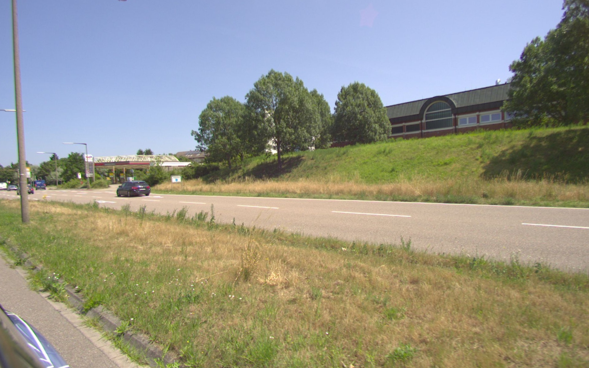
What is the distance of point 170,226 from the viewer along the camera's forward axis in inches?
349

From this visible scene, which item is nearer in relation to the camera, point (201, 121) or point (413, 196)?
point (413, 196)

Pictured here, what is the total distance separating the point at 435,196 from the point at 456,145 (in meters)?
12.1

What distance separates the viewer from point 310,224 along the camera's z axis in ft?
32.0

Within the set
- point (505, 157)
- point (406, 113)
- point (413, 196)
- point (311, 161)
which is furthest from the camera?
point (406, 113)

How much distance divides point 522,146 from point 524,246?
18.7 meters

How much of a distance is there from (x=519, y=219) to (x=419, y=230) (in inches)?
121

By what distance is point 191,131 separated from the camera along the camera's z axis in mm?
40700

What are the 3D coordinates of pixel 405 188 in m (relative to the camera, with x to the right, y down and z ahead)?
(5.56, 0.23, 16.16)

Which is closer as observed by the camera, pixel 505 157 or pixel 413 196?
pixel 413 196

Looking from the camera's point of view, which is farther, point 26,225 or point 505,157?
point 505,157

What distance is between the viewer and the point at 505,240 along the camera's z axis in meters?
6.72

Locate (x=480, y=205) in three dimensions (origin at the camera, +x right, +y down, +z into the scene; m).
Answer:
(6.85, 0.78, 11.94)

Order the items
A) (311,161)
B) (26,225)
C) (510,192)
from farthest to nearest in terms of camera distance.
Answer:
1. (311,161)
2. (510,192)
3. (26,225)

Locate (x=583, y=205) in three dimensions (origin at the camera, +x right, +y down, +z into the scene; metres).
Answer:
(9.32, 0.66, 10.47)

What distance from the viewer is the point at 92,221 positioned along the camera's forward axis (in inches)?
414

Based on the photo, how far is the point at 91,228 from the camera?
360 inches

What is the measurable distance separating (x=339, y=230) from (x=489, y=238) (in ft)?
11.3

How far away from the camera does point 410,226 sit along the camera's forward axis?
28.3 ft

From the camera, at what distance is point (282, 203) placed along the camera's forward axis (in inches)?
645

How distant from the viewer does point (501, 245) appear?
6.34 metres

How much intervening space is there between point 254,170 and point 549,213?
108 ft

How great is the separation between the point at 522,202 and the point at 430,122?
33.0 meters
